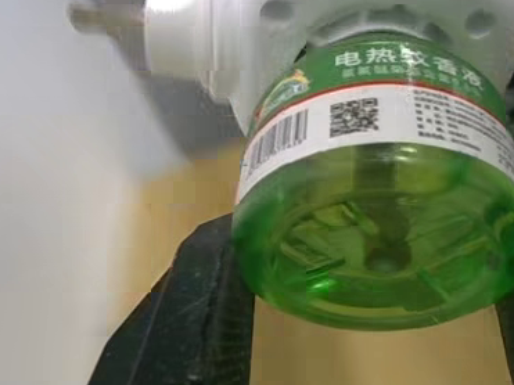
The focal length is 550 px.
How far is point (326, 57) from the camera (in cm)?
8.4
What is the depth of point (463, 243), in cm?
7.1
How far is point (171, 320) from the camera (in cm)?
6.5
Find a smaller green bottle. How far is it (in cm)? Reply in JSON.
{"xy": [381, 216], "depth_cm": 6.7}
